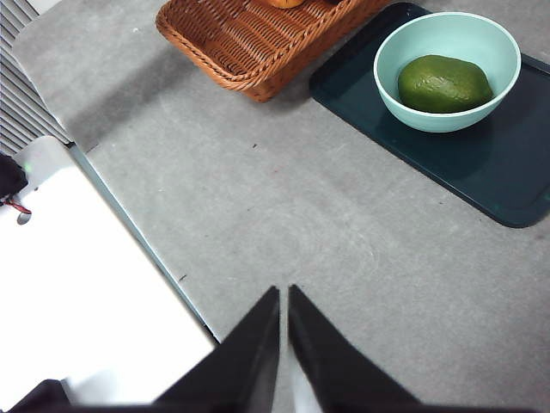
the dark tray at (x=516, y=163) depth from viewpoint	0.343 m
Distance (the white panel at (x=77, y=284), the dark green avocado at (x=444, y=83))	0.400 m
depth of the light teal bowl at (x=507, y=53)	0.335 m
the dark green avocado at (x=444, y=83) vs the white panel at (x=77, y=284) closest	The dark green avocado
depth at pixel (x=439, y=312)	0.309 m
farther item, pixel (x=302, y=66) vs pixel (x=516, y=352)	Pixel (x=302, y=66)
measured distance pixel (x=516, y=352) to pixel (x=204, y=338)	0.248 m
